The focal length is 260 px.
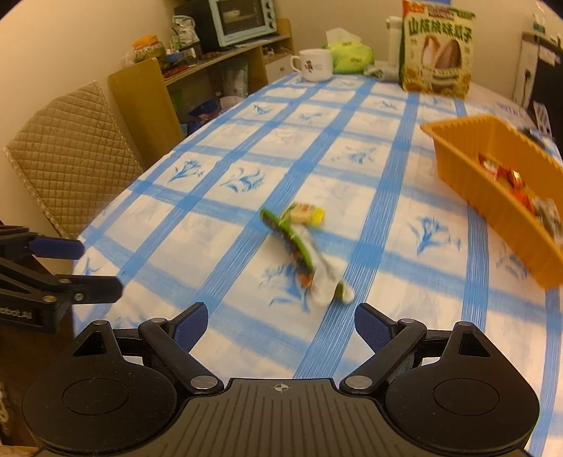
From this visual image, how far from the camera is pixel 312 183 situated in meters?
0.326

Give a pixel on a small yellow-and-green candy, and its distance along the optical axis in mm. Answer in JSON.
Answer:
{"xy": [305, 212], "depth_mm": 275}

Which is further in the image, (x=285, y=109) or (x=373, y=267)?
(x=285, y=109)

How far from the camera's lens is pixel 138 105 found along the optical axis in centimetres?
87.6

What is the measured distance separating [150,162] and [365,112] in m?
1.042

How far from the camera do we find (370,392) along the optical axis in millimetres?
52

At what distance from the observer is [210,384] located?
0.054 meters

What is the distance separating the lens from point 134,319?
22.7 centimetres

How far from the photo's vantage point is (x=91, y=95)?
68.6 cm

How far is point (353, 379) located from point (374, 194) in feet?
0.885

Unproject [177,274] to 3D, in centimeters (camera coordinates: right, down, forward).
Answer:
(-10.9, 4.8, 25.9)

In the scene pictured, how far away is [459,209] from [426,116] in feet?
0.894

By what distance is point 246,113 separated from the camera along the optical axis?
0.513 m

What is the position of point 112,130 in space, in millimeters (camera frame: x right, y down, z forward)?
(-641, -385, 807)

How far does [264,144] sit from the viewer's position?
40.9 centimetres

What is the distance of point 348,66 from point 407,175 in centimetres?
50.4

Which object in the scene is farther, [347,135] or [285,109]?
[285,109]

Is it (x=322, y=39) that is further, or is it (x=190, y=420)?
(x=322, y=39)
